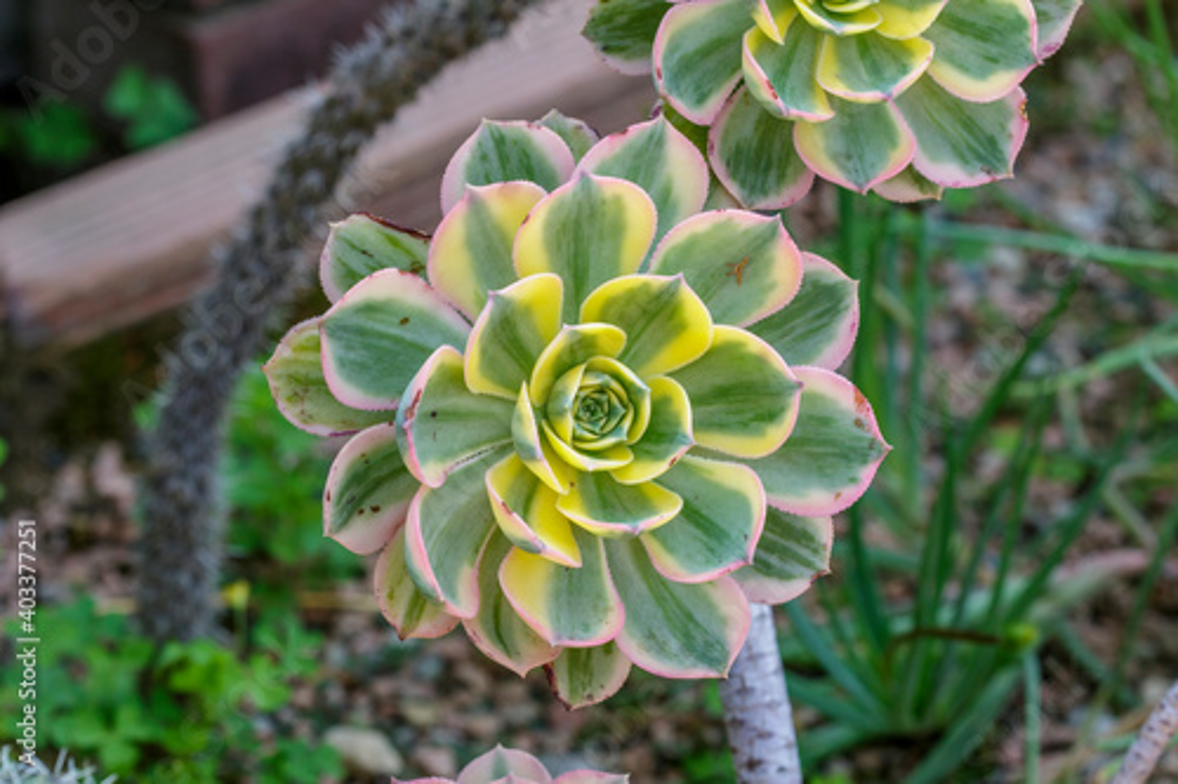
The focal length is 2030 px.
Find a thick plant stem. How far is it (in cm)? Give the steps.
Position in the image: (759, 709)
Endpoints: (752, 606), (766, 782)
Span in pixels = √((766 − 752)² + (782 − 606)²) = 177 px
True span ≈ 5.0 cm
Distance from the camera = focal length × true span ÷ span in pixels = 2030 × 5.0 ÷ 177 = 57.3 cm
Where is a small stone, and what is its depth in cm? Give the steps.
Position in the image: (366, 752)
Endpoints: (323, 735), (404, 768)
Span in pixels = √((404 − 323)² + (768 − 735)²) = 87 px
True span ≈ 3.3 cm
Distance from the camera = focal length × true span ÷ span in pixels = 2030 × 3.3 ÷ 87 = 77.0 cm
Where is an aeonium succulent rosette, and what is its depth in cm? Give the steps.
Position in the image: (583, 408)
Endpoints: (328, 253), (828, 554)
Span in pixels = √((828 − 328)² + (554 − 253)²) = 584 px
True span ≈ 14.3 cm
Distance from the camera = focal length × true span ÷ span in pixels = 2030 × 14.3 ÷ 584 = 49.7 cm
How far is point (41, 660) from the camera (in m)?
0.730
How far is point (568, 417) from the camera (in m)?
0.490
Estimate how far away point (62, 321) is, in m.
0.878
